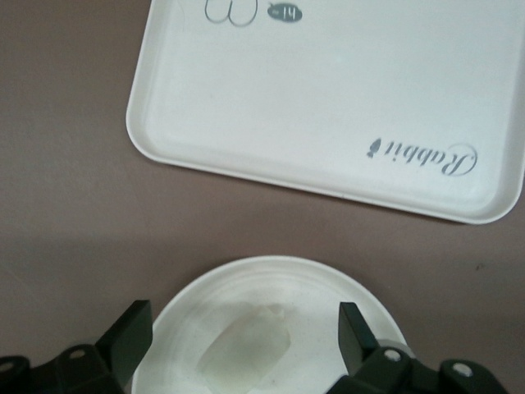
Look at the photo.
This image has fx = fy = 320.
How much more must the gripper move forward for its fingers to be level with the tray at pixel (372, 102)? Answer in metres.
It's 0.094 metres.
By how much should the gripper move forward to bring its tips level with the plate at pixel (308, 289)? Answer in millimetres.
The plate at pixel (308, 289): 67 millimetres.
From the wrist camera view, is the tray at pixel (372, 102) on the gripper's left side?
no
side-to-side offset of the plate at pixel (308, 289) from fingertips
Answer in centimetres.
Roughly 4.2 centimetres to the right.
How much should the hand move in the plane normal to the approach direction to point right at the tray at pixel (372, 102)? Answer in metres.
Move the gripper 0.094 metres to the right and 0.131 metres up.
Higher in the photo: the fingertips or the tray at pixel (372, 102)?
The tray at pixel (372, 102) is higher in the photo.
